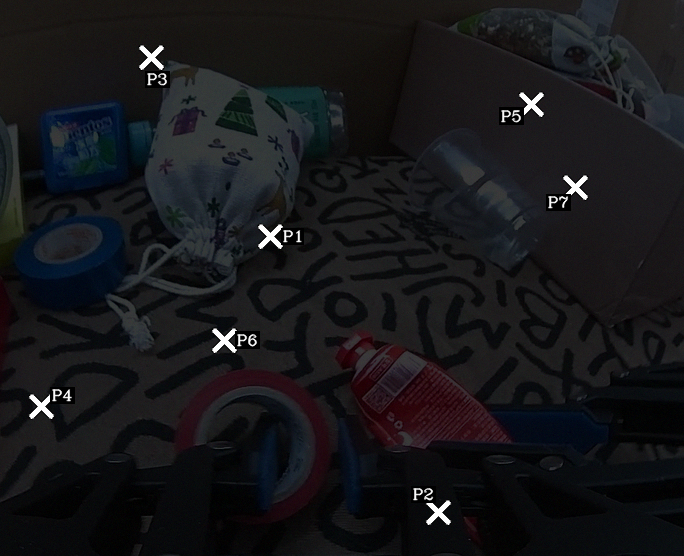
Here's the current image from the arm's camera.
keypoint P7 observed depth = 26.5 cm.
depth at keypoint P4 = 15.3 cm.
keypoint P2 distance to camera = 7.5 cm.
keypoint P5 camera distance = 28.3 cm.
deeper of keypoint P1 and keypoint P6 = Keypoint P1.
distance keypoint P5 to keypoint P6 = 24.1 cm.
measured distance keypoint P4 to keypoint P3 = 25.0 cm.
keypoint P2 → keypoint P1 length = 19.3 cm.
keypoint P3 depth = 29.2 cm.
